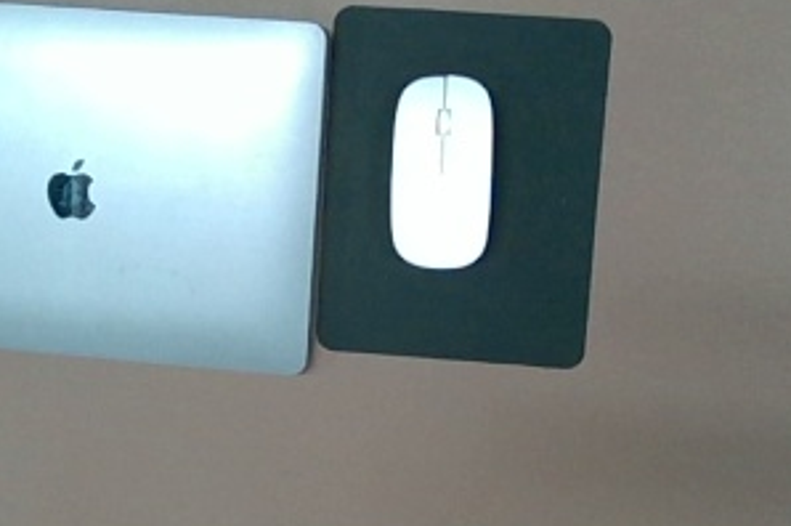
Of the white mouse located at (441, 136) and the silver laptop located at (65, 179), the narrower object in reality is the white mouse.
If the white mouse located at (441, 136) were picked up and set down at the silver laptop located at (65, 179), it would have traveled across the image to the left.
